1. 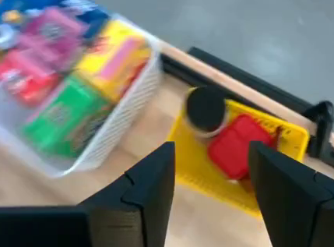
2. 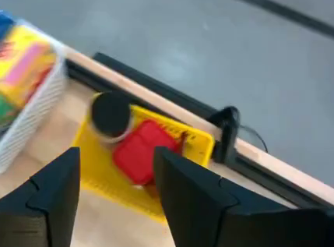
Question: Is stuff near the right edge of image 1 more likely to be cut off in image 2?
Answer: No

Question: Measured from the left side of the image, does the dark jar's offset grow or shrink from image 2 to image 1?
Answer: Grow

